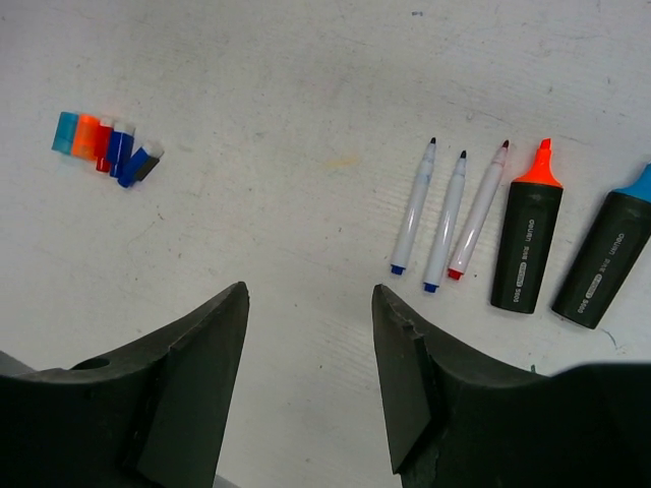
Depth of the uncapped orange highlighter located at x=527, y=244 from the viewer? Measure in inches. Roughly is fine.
Approximately 9 inches.
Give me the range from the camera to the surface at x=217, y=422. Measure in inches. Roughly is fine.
Approximately 4 inches.
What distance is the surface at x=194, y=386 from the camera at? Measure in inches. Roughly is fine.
The camera is 4 inches from the surface at x=194, y=386.
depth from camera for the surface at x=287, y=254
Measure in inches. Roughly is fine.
11 inches, roughly.
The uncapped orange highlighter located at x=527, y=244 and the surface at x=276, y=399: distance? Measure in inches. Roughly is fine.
7 inches
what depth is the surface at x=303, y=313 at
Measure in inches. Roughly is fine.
Close to 11 inches.
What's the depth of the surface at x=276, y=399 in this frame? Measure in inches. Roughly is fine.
It's roughly 11 inches from the lens.
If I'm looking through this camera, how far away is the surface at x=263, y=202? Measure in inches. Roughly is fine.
It's 11 inches away.
